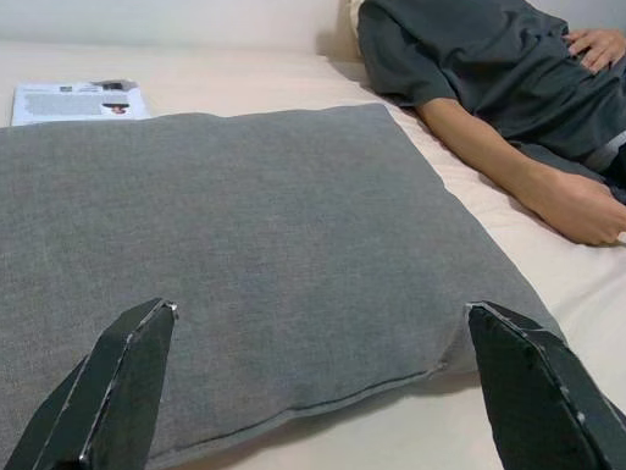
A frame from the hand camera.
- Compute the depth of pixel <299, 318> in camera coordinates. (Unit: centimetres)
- 24.6 centimetres
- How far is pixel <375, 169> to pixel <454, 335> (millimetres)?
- 119 millimetres
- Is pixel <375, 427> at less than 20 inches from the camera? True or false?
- true
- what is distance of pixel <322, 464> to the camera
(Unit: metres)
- 0.281 metres
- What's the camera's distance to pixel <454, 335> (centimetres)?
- 29.8 centimetres
